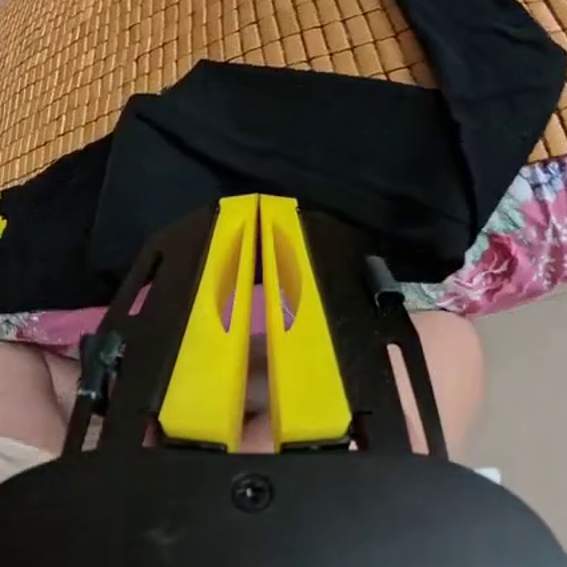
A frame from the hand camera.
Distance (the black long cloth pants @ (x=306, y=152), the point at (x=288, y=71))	11.1 centimetres
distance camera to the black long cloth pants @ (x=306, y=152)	38.4 centimetres
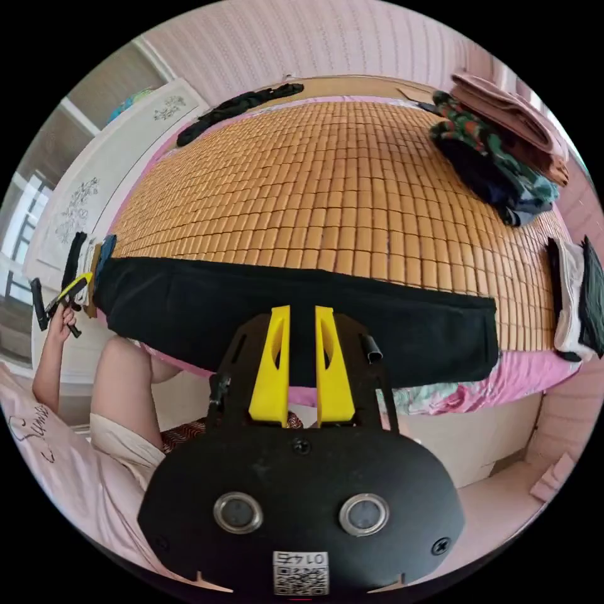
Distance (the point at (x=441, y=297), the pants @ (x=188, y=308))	46.5 centimetres
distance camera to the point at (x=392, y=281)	25.3 centimetres
